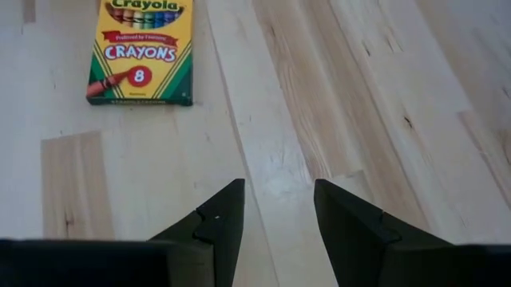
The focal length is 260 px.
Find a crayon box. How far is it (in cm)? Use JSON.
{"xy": [140, 67], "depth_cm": 19.3}
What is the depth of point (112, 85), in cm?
18.6
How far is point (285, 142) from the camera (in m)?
0.201
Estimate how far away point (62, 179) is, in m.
0.170
